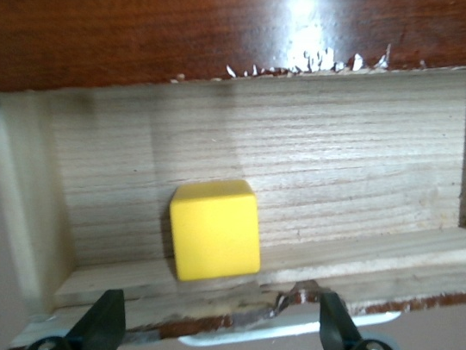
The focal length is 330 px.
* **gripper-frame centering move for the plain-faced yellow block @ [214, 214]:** left: 8 millimeters, then up: 36 millimeters
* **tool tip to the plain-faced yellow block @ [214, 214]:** 49 millimeters
